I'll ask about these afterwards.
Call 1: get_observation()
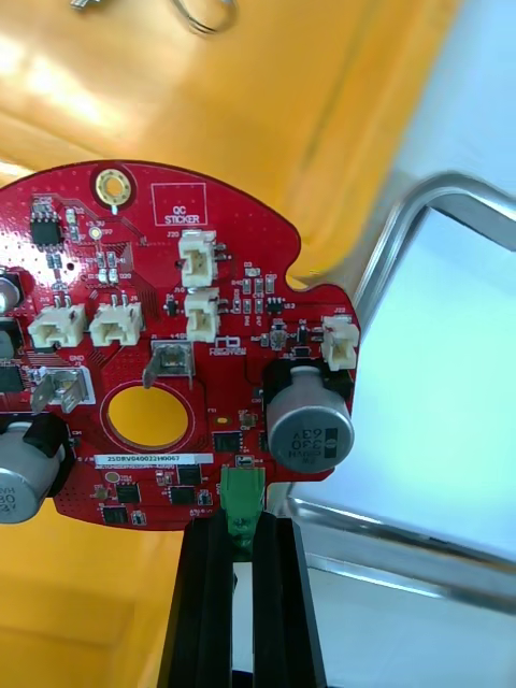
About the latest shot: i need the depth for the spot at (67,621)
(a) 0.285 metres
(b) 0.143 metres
a
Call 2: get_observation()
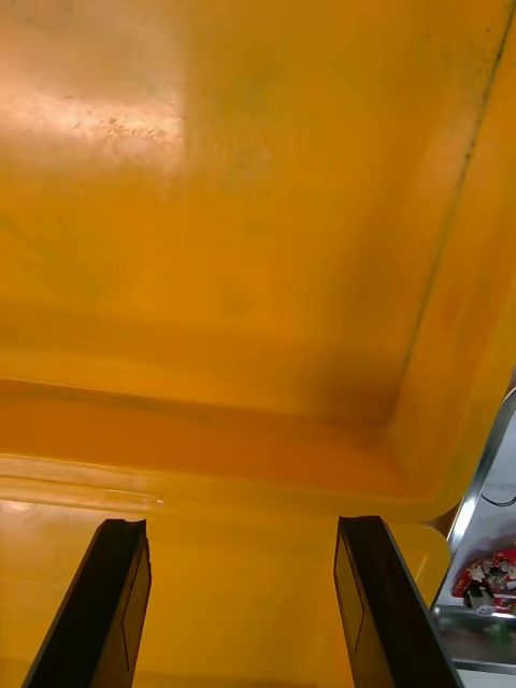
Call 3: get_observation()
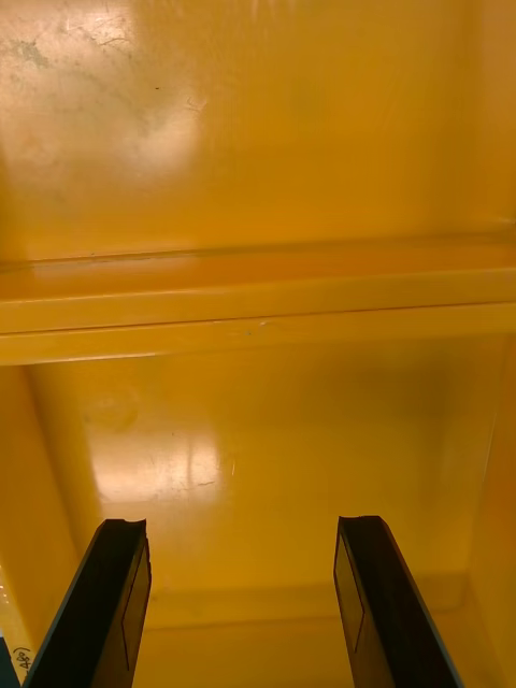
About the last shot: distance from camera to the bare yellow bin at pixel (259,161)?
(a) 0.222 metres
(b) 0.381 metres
a
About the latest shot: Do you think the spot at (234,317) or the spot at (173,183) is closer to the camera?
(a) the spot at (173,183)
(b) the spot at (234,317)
b
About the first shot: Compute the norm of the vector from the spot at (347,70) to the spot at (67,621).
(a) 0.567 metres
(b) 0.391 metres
b
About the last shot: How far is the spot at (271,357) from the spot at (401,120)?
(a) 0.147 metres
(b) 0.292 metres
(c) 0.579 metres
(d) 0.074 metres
a
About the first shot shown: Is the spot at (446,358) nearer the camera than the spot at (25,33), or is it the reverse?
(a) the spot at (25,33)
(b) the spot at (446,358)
a
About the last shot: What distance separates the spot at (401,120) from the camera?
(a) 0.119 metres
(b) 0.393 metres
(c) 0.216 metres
c
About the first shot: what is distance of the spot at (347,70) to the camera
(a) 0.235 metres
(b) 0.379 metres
a
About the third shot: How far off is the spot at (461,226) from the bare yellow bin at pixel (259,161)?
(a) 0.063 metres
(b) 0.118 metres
b
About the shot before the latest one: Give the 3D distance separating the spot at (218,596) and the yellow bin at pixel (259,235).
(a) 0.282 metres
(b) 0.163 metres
a
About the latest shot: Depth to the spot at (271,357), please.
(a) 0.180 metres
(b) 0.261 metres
b
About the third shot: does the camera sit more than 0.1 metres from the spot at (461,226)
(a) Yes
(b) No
a
